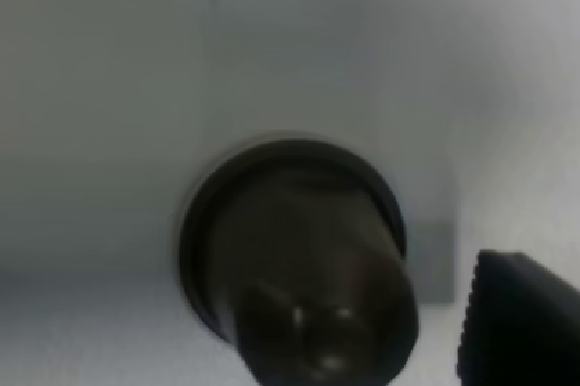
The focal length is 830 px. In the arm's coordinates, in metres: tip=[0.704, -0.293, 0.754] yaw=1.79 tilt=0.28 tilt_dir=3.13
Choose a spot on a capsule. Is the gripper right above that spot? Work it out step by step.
Capsule: at (301, 274)
Spot straight below the gripper: (195, 305)
Gap right in the image ≈ 0.010 m
Gap up in the image ≈ 0.013 m
Image right, in the arm's axes = (cos(yaw), sin(yaw)) = (cos(1.79), sin(1.79)) = (-0.217, 0.976)
Image up, in the arm's axes = (-sin(yaw), cos(yaw)) = (-0.976, -0.217)
Move = gap right × image right + gap up × image up = 0.010 × (-0.217, 0.976) + 0.013 × (-0.976, -0.217) = (-0.015, 0.007) m
Goal = tip + move = (0.704, -0.293) + (-0.015, 0.007) = (0.689, -0.286) m
Distance to move = √((-0.015)² + 0.007²) = 0.017 m
Lined up (within 0.02 m)? 0.017 < 0.02, so yes
